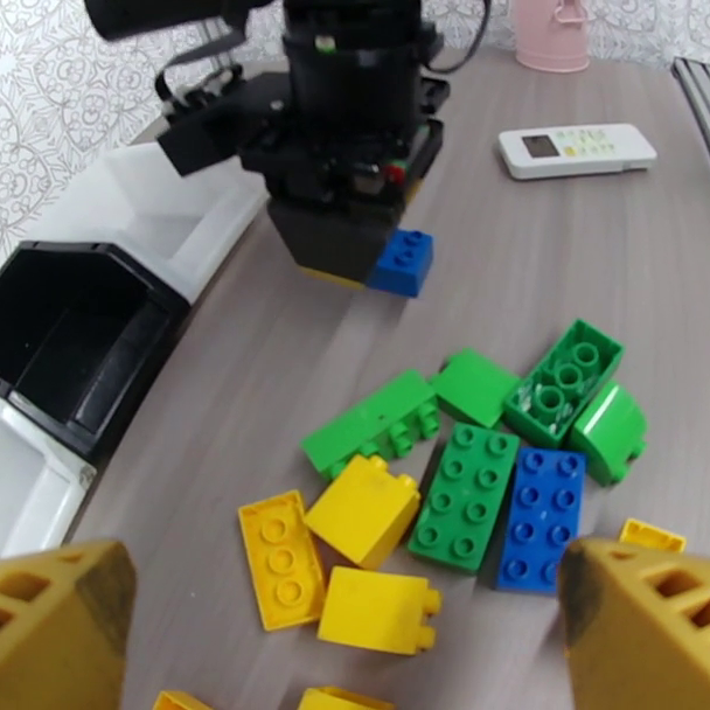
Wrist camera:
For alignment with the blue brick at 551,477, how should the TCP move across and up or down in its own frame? 3.6 inches to the right, then 2.1 inches down.
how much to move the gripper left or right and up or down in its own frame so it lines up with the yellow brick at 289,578 0.9 inches to the left, then 4.0 inches down.
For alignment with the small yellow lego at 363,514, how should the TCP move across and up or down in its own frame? 0.4 inches to the right, then 2.6 inches down.
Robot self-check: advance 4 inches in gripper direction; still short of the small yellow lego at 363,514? No.
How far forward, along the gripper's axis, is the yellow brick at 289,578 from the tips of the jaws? 2.8 inches.
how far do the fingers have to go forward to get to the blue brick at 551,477 3.2 inches.
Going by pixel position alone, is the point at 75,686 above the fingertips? No.
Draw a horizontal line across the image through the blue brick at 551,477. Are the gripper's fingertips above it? No.
